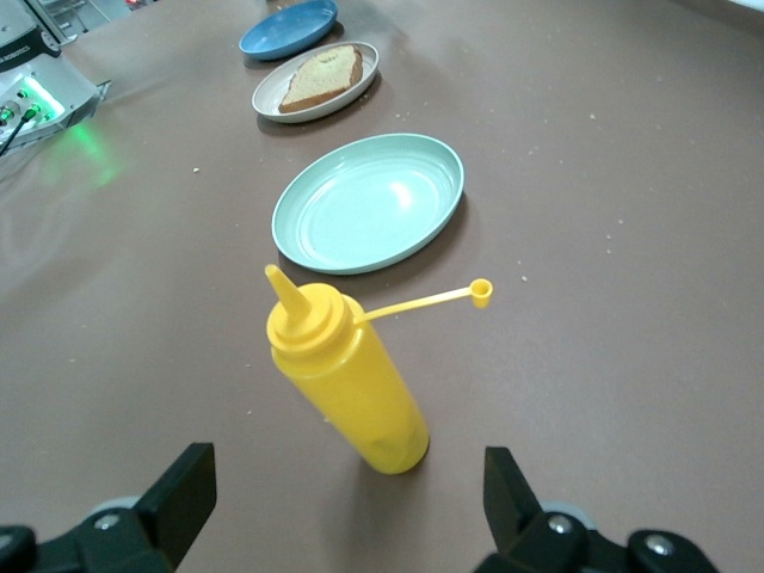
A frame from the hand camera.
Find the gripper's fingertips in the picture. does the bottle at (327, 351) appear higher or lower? The bottle at (327, 351) is higher in the picture.
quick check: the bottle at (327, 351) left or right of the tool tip My answer: left.
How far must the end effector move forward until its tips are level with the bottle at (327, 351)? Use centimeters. Close to 3.9 cm.
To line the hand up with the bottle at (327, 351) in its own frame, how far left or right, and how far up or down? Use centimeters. To line the gripper up with the bottle at (327, 351) in its own frame, it should move 1.3 cm to the left and 2.8 cm up.
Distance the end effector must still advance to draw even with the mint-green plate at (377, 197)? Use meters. About 0.332 m, forward only.
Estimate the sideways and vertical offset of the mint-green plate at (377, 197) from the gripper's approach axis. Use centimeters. It's 0.7 cm to the right and 11.6 cm up in the gripper's frame.
